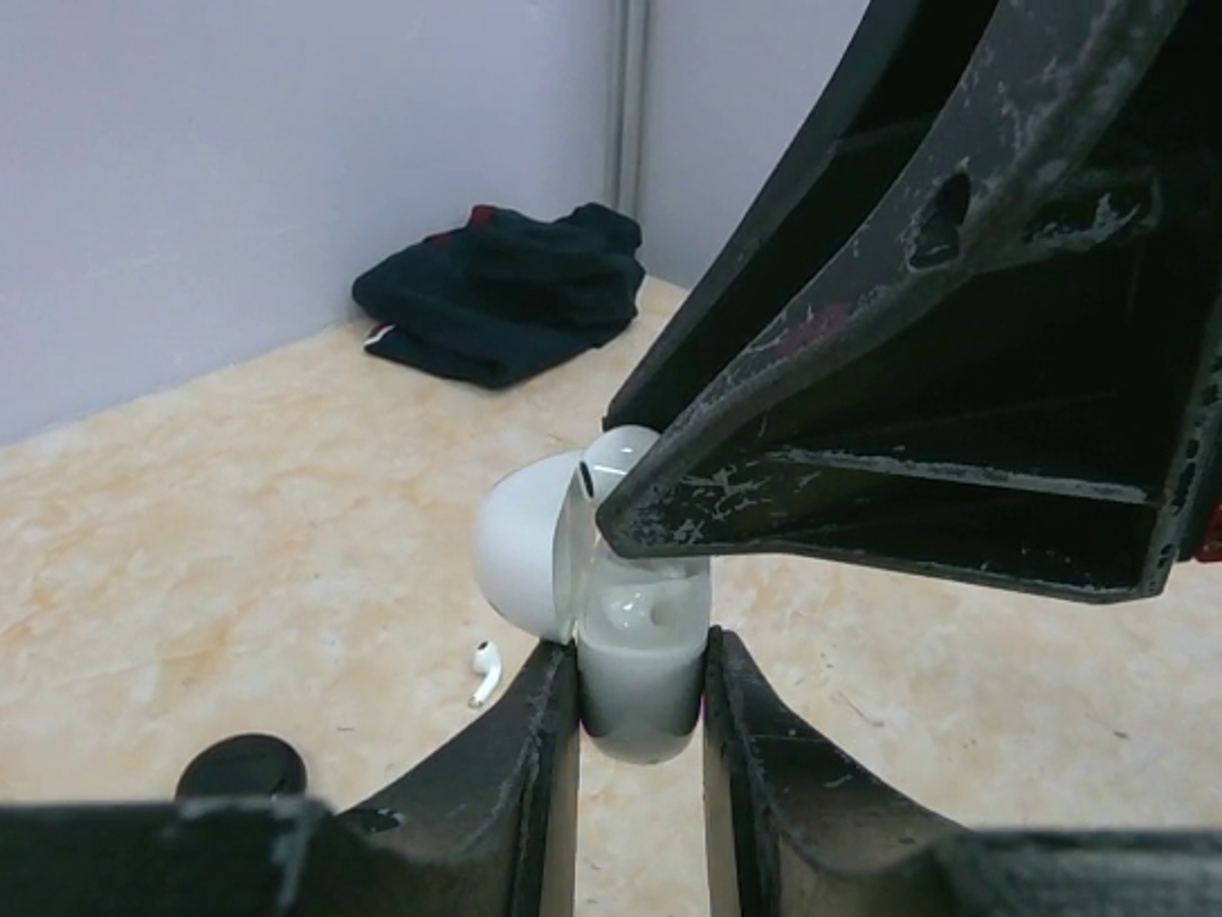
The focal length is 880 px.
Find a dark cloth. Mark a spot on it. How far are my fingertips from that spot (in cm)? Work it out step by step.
Where the fingertips would meet: pixel (646, 654), depth ≈ 14.9 cm
Dark cloth: pixel (502, 297), depth ≈ 65.8 cm
Ahead = object depth - fingertip depth = 65.8 - 14.9 = 50.9 cm
Right of the fingertips ≈ -10.5 cm
Down from the fingertips ≈ -20.1 cm
Total distance = √(ahead² + right² + down²) = √(50.9² + (-10.5)² + (-20.1)²) = 55.7 cm
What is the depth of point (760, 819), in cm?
8.3
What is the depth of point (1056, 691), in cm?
43.8
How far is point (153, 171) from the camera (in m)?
0.551
